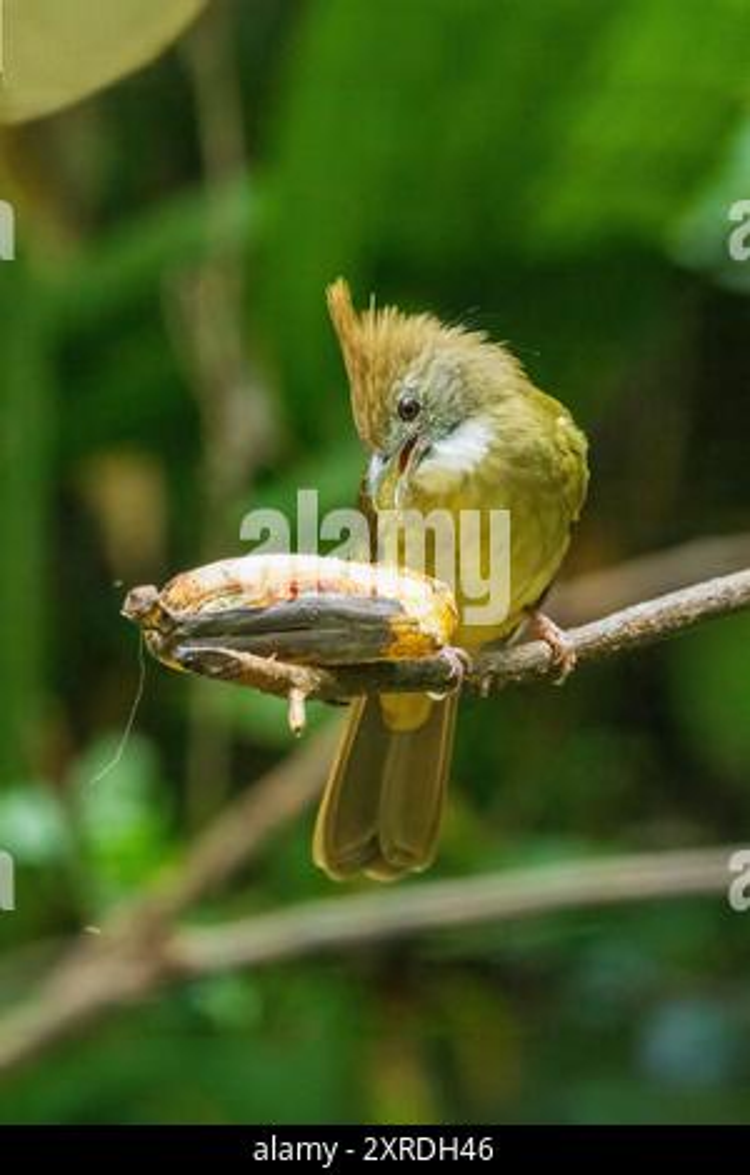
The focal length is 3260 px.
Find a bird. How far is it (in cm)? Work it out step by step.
Position in the image: (453, 468)
Opposite edges: (393, 878), (468, 328)
Size in the image = sqrt((468 - 393)^2 + (878 - 328)^2) = 555 px
True size ≈ 16.0 cm
Depth = focal length * true size / size in the image = 3260 * 16.0 / 555 = 94.0 cm
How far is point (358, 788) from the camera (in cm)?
109.0
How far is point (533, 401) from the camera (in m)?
0.905
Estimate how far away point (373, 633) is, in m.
0.814
